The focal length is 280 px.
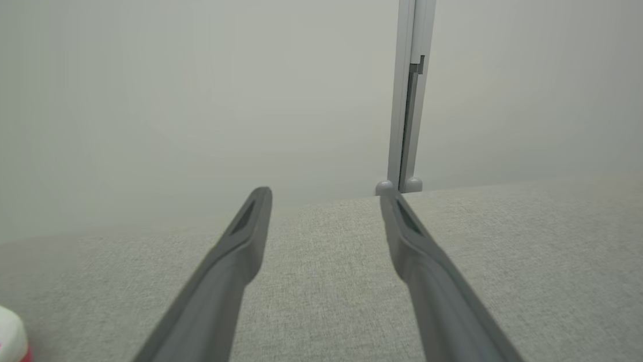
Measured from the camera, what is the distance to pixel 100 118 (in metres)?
0.525

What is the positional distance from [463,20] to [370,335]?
1.869 ft

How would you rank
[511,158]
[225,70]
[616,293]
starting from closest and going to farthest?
[616,293], [225,70], [511,158]

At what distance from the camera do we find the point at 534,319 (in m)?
0.169

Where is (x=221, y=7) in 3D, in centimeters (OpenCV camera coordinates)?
(-16.5, -28.7, 46.4)

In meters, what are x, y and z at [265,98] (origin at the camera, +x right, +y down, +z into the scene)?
(-0.105, -0.156, 0.535)

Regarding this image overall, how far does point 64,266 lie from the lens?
25.9 cm

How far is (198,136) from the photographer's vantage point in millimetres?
557

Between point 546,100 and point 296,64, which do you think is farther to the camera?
point 546,100

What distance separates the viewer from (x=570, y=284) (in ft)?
0.623

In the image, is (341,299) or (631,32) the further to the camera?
(631,32)

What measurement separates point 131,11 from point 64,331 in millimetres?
481

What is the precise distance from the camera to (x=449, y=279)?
0.220ft

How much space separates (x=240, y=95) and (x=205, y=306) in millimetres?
518

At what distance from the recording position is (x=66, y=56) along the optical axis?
1.553 feet

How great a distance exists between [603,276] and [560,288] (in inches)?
1.64

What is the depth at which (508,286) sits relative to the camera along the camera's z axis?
19.4cm

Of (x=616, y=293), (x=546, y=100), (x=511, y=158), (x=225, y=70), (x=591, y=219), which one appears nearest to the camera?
(x=616, y=293)

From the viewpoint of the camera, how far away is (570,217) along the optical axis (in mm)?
266

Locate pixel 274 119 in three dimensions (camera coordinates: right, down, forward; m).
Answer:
(-0.091, -0.119, 0.555)

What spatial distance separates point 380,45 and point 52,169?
678mm

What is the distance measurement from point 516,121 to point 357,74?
1.258 ft

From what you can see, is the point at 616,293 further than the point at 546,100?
No
